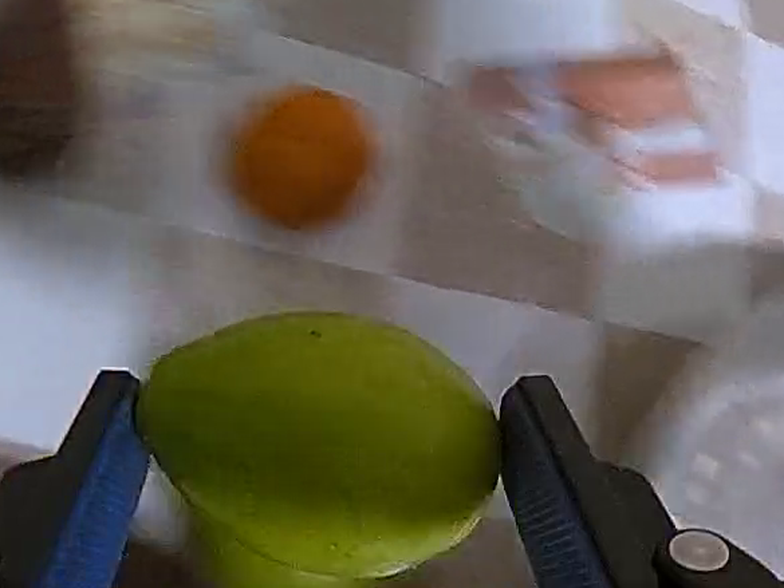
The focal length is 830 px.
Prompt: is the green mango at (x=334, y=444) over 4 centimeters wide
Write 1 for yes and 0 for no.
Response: 1

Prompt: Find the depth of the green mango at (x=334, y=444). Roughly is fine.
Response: The green mango at (x=334, y=444) appears at a camera distance of 10 centimeters.

